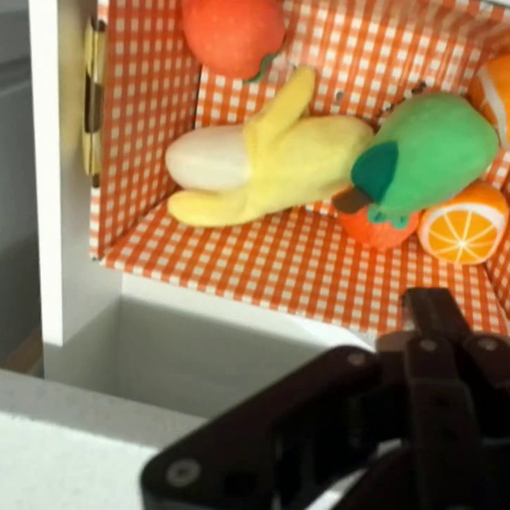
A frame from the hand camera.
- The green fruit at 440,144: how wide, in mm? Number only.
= 76
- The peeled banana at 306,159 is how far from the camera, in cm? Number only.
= 30.5
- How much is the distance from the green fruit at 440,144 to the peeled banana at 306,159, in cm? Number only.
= 7.8
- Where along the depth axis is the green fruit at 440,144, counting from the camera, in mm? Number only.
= 277
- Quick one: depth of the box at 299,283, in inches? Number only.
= 12.6
